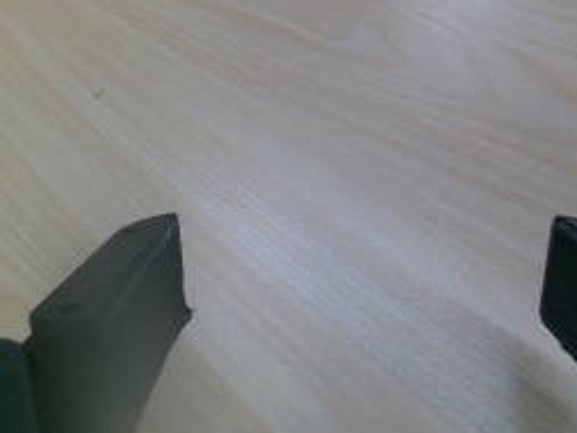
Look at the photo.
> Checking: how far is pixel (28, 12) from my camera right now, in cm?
Close to 29.5 centimetres.
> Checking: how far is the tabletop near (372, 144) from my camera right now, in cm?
Close to 17.2 centimetres.
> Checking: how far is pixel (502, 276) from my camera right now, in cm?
Close to 13.5 centimetres.
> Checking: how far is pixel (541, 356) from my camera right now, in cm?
Close to 12.1 centimetres.
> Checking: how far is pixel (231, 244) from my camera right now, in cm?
Close to 16.6 centimetres.
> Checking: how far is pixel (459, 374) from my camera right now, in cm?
Close to 12.5 centimetres.
